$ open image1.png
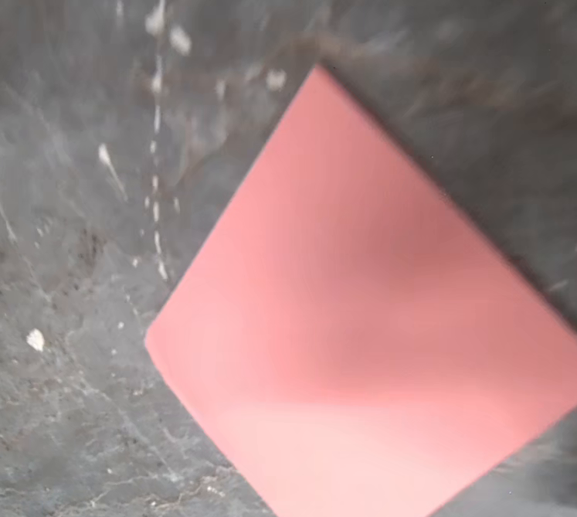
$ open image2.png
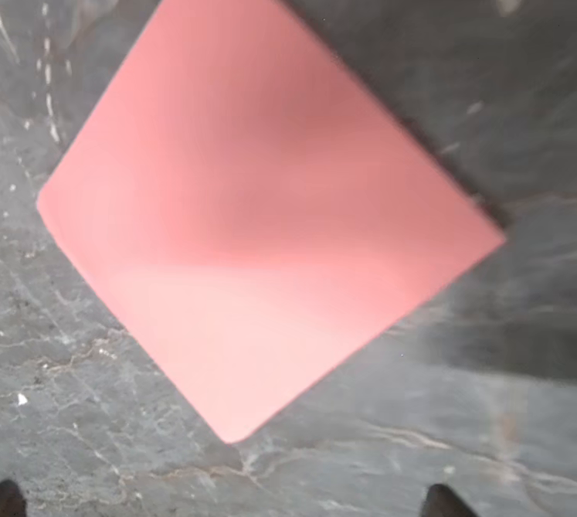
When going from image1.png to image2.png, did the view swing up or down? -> Down
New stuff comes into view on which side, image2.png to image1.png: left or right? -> Left
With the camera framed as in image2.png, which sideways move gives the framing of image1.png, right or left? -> Left
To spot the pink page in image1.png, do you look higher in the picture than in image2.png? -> No
